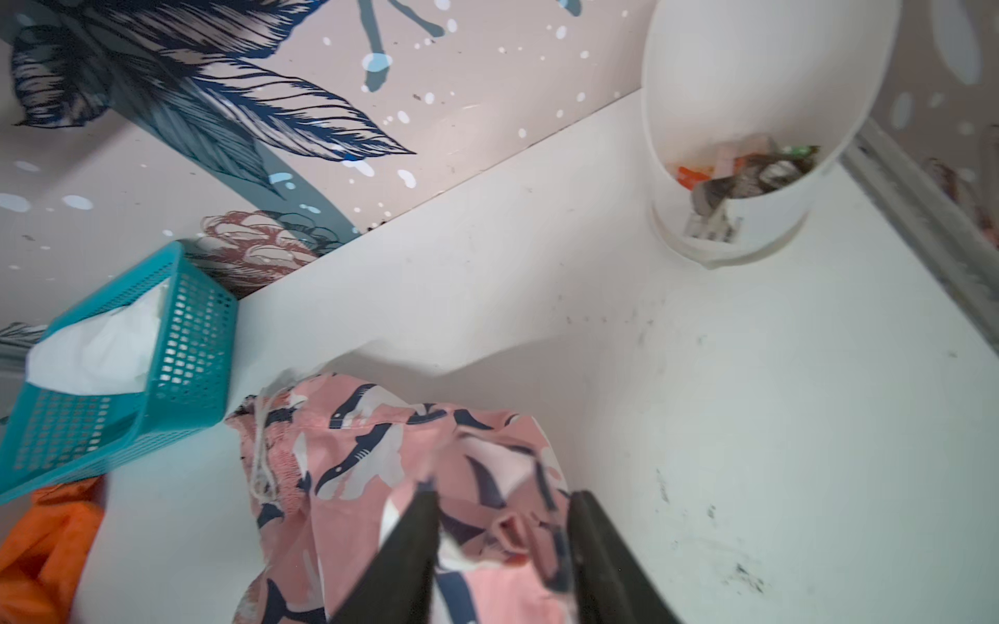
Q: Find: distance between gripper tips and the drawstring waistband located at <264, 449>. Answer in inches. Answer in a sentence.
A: Measured at the fingertips, my distance to the drawstring waistband located at <264, 449> is 15.0 inches.
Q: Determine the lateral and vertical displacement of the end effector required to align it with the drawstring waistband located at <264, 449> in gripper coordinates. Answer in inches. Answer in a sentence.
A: The sideways and vertical offset from the gripper's axis to the drawstring waistband located at <264, 449> is 9.9 inches to the left and 7.9 inches down.
